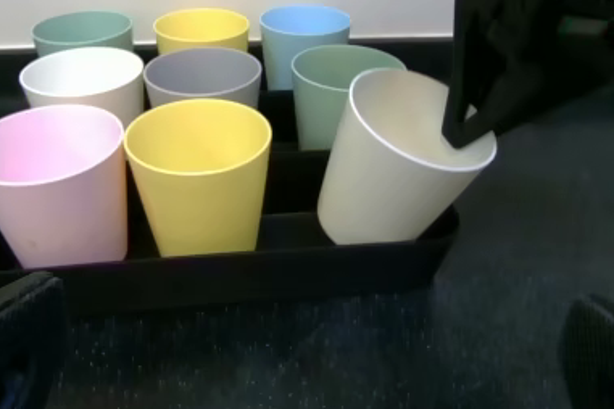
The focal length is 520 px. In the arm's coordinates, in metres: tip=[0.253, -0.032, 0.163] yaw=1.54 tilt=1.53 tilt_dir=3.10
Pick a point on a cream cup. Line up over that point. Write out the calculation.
Cream cup: pixel (387, 179)
Going straight down, the gripper lands: below the image
Offset right in the image: about 0.041 m
Offset up in the image: about 0.151 m
Image right, in the arm's axes = (cos(yaw), sin(yaw)) = (cos(1.54), sin(1.54)) = (0.031, 1.000)
Image up, in the arm's axes = (-sin(yaw), cos(yaw)) = (-1.000, 0.031)
Move = offset right * image right + offset up * image up = 0.041 * (0.031, 1.000) + 0.151 * (-1.000, 0.031) = (-0.150, 0.046) m
Goal = tip + move = (0.253, -0.032) + (-0.150, 0.046) = (0.103, 0.014) m
Length of the move = sqrt((-0.150)^2 + 0.046^2) = 0.157 m
Lined up already (within 0.02 m)? 0.157 >= 0.02, so no
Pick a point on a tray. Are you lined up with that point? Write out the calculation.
Tray: pixel (200, 274)
Going straight down, the gripper lands: below the image
Offset right in the image: about -0.051 m
Offset up in the image: about 0.140 m
Image right, in the arm's axes = (cos(yaw), sin(yaw)) = (cos(1.54), sin(1.54)) = (0.031, 1.000)
Image up, in the arm's axes = (-sin(yaw), cos(yaw)) = (-1.000, 0.031)
Move = offset right * image right + offset up * image up = -0.051 * (0.031, 1.000) + 0.140 * (-1.000, 0.031) = (-0.142, -0.047) m
Goal = tip + move = (0.253, -0.032) + (-0.142, -0.047) = (0.111, -0.079) m
Length of the move = sqrt((-0.142)^2 + (-0.047)^2) = 0.150 m
Lined up (within 0.02 m)? 0.150 >= 0.02, so no
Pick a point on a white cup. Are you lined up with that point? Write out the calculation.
White cup: pixel (81, 74)
Going straight down, the gripper lands: below the image
Offset right in the image: about -0.163 m
Offset up in the image: about 0.279 m
Image right, in the arm's axes = (cos(yaw), sin(yaw)) = (cos(1.54), sin(1.54)) = (0.031, 1.000)
Image up, in the arm's axes = (-sin(yaw), cos(yaw)) = (-1.000, 0.031)
Move = offset right * image right + offset up * image up = -0.163 * (0.031, 1.000) + 0.279 * (-1.000, 0.031) = (-0.284, -0.154) m
Goal = tip + move = (0.253, -0.032) + (-0.284, -0.154) = (-0.031, -0.186) m
Length of the move = sqrt((-0.284)^2 + (-0.154)^2) = 0.323 m
Lined up (within 0.02 m)? 0.323 >= 0.02, so no
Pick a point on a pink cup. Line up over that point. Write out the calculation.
Pink cup: pixel (47, 187)
Going straight down, the gripper lands: below the image
Offset right in the image: about -0.116 m
Offset up in the image: about 0.127 m
Image right, in the arm's axes = (cos(yaw), sin(yaw)) = (cos(1.54), sin(1.54)) = (0.031, 1.000)
Image up, in the arm's axes = (-sin(yaw), cos(yaw)) = (-1.000, 0.031)
Move = offset right * image right + offset up * image up = -0.116 * (0.031, 1.000) + 0.127 * (-1.000, 0.031) = (-0.131, -0.112) m
Goal = tip + move = (0.253, -0.032) + (-0.131, -0.112) = (0.122, -0.144) m
Length of the move = sqrt((-0.131)^2 + (-0.112)^2) = 0.172 m
Lined up already (within 0.02 m)? 0.172 >= 0.02, so no
